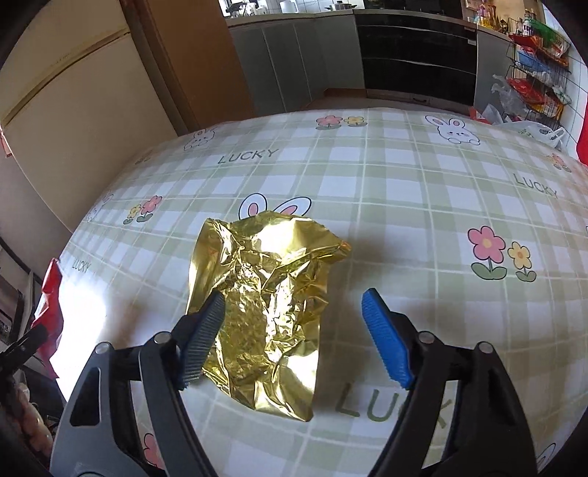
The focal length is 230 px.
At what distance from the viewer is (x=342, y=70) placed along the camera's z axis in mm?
1479

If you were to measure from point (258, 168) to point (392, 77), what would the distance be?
1.778 meters

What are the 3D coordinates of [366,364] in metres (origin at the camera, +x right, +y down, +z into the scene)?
(0.044, 0.080, 0.118)

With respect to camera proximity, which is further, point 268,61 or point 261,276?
point 268,61

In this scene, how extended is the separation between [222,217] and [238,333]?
0.135m

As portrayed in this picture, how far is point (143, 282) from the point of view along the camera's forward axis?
0.652 feet

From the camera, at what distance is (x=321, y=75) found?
1500 millimetres

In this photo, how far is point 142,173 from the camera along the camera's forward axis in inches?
15.55

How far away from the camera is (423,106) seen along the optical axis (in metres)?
1.355

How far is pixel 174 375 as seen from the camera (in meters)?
0.057

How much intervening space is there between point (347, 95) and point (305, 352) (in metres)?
2.048

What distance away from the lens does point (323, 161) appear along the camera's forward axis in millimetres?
255

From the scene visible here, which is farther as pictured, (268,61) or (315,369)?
(268,61)

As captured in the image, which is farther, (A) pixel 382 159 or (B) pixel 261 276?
(A) pixel 382 159

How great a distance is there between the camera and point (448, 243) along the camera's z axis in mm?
154

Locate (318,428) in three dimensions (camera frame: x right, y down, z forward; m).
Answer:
(0.014, 0.116, 0.097)

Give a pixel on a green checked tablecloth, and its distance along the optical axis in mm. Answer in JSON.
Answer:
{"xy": [404, 176], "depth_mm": 213}

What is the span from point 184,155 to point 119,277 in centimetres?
26.0
